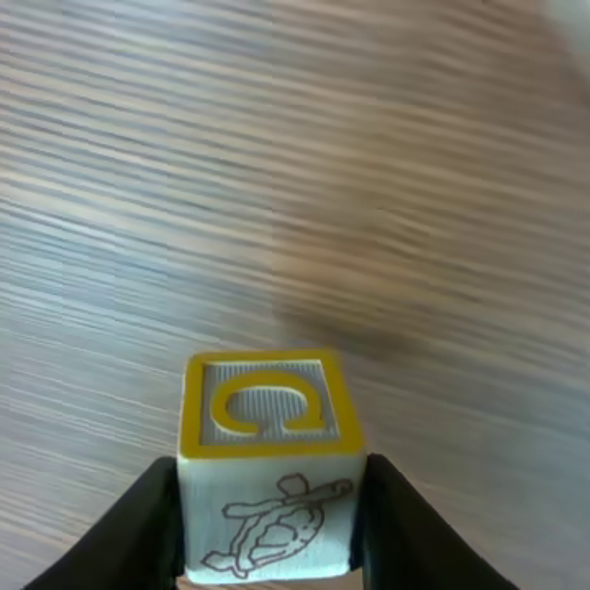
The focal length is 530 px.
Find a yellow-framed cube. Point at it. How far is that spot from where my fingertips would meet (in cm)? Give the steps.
Where the fingertips would meet: at (268, 484), depth ≈ 9.5 cm
Yellow-framed cube: at (272, 417), depth ≈ 8.9 cm
Forward = object depth - fingertip depth = 8.9 - 9.5 = -0.6 cm
Right of the fingertips ≈ 0.1 cm
Down from the fingertips ≈ -1.4 cm
Straight-line distance = √(forward² + right² + down²) = √((-0.6)² + 0.1² + (-1.4)²) = 1.5 cm
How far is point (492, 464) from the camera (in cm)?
13.9
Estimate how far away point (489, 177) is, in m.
0.102
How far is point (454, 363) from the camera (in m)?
0.126
